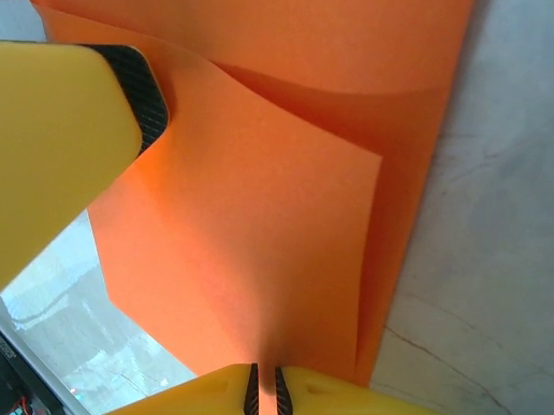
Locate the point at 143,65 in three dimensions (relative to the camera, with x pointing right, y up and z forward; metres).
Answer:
(-0.023, 0.025, 0.074)

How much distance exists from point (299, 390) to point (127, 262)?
70mm

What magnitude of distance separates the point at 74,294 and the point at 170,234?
101 mm

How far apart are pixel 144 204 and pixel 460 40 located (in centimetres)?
7.7

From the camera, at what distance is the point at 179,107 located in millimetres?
76

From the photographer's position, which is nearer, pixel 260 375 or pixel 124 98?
pixel 124 98

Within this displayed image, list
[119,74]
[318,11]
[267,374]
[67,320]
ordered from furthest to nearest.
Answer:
[67,320], [267,374], [119,74], [318,11]

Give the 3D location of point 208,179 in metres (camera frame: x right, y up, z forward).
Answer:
(-0.013, 0.005, 0.079)

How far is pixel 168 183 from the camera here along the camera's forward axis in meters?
0.089

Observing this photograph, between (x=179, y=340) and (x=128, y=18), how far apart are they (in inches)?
3.35

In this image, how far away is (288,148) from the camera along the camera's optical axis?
0.063 metres

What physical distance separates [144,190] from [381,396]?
6.6 cm

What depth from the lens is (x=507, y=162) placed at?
0.046 metres

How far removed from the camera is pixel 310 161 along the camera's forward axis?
61mm

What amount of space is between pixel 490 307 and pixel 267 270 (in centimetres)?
3.8

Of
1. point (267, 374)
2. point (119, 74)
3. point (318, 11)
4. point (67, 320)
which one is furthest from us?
point (67, 320)

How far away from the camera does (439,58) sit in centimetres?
4.5

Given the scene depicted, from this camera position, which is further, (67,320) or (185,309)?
(67,320)

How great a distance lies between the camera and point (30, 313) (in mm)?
254

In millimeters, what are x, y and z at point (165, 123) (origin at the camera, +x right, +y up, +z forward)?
(-20, 15, 78)

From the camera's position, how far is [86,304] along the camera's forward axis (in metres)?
0.167

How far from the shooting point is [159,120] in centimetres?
7.7

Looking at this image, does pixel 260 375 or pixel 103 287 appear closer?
pixel 260 375
